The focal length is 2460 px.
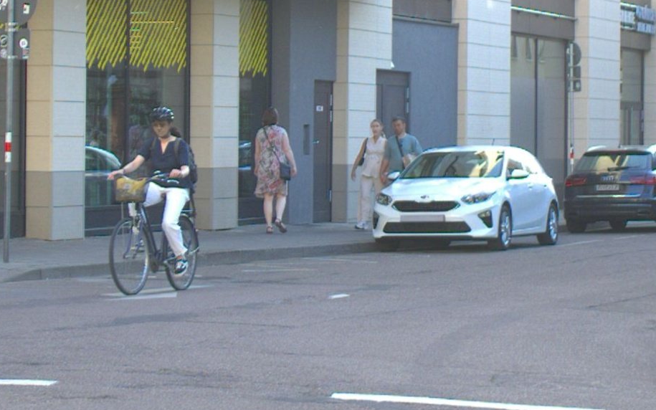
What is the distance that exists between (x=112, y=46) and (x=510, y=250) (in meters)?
5.94

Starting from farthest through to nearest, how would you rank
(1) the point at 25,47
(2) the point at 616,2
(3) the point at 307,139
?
(2) the point at 616,2 → (3) the point at 307,139 → (1) the point at 25,47

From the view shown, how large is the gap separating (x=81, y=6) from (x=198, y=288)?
7419 mm

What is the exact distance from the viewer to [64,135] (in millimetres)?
29652

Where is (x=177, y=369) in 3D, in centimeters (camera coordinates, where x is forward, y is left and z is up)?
(1642, 100, -109)

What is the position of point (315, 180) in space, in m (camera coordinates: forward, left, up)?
(34.33, 0.17, 0.33)

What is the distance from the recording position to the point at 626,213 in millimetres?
40861

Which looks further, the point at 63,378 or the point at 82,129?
the point at 82,129

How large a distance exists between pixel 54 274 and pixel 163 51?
7.73 m

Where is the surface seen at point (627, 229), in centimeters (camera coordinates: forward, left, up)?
(4105, -496, -39)

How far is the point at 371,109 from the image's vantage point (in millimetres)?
38729

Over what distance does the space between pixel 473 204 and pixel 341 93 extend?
230 inches

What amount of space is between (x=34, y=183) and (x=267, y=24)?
23.1 feet

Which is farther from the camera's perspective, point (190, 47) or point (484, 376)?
point (190, 47)

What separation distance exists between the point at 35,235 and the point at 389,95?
36.0 ft

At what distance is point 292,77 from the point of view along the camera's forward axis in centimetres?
3694

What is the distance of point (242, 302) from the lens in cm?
2416

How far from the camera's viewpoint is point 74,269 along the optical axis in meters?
26.9

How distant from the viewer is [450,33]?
140 feet

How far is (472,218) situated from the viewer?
3265 centimetres

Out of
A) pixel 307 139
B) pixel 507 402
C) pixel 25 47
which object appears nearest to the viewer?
pixel 507 402

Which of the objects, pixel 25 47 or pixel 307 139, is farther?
pixel 307 139

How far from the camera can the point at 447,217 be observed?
3292cm
